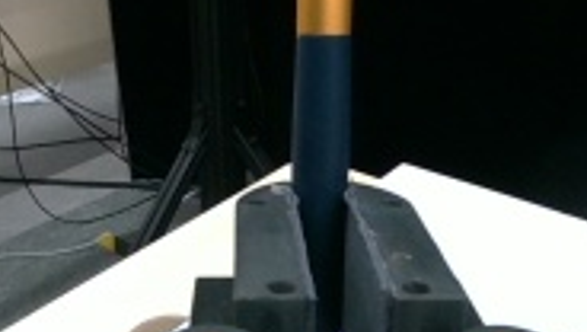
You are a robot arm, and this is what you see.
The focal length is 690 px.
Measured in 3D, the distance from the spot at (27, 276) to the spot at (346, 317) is 1.57 metres.
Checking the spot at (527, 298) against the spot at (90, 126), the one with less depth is the spot at (527, 298).
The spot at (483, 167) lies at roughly 1.06 metres from the camera.
